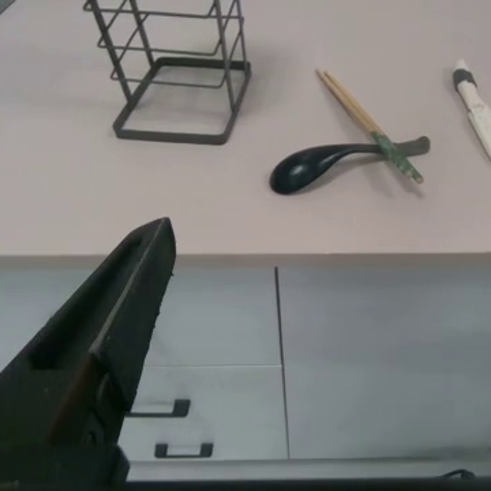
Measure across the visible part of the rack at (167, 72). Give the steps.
Actual span ~ 15.5 cm
Endpoints: (112, 72), (250, 72)
Span in pixels = 250 - 112 = 138 px
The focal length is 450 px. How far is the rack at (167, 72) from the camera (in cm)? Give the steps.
Depth = focal length * actual span / span in pixels = 450 * 15.5 / 138 = 50.5 cm
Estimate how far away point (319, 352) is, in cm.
53.4
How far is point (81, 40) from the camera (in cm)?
59.8
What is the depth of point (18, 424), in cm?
6.7
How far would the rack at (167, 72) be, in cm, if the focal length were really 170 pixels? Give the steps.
Depth = focal length * actual span / span in pixels = 170 * 15.5 / 138 = 19.1 cm
